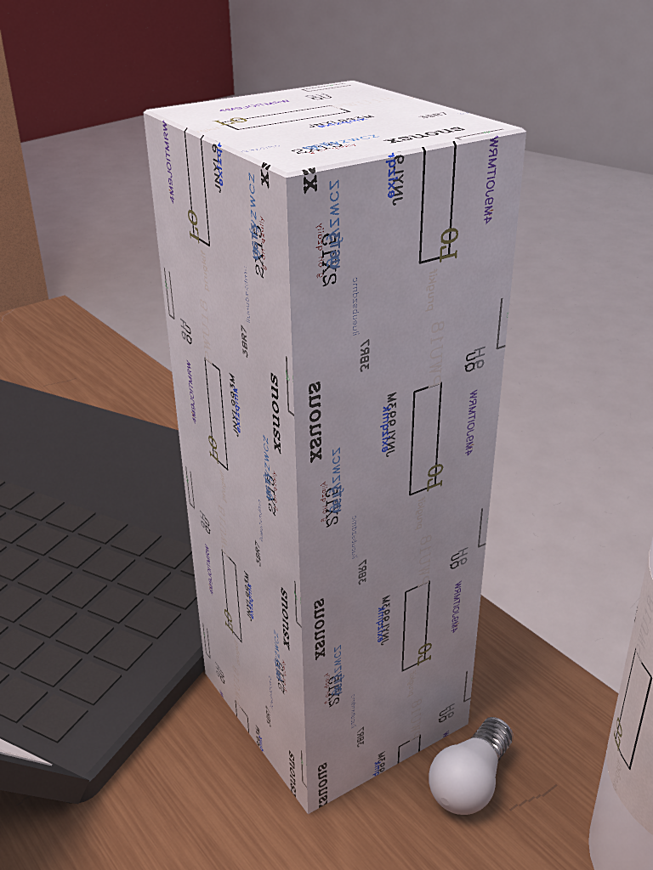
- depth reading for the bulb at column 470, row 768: 30.0 cm
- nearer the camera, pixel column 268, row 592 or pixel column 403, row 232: Pixel column 403, row 232
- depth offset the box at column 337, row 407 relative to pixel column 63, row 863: -6.0 cm
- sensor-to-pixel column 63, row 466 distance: 47.1 cm
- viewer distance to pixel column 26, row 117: 377.0 cm
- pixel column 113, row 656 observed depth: 35.6 cm
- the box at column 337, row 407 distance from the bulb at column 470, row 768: 13.8 cm
